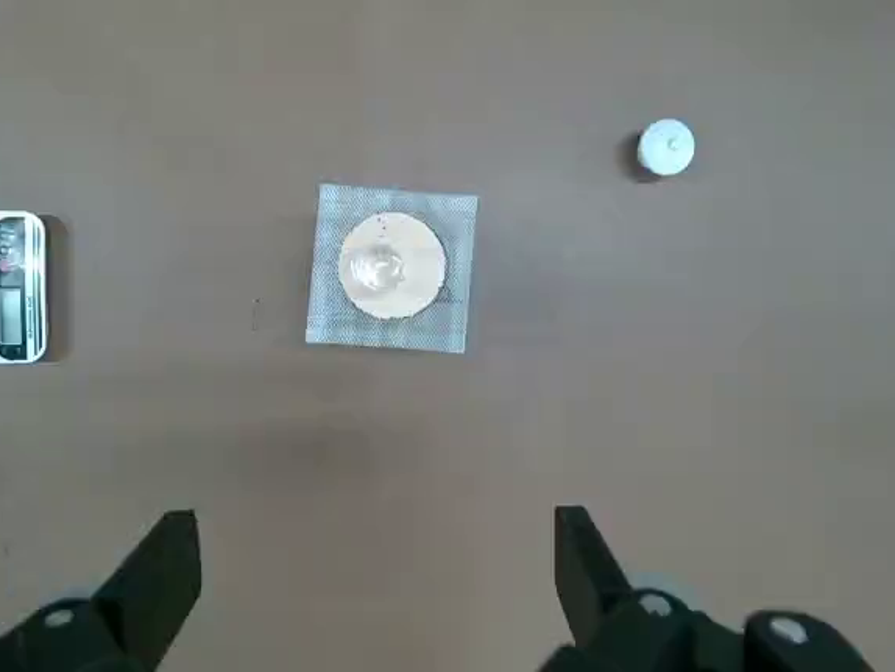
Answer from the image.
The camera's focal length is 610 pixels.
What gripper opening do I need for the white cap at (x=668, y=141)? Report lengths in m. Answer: 0.052 m
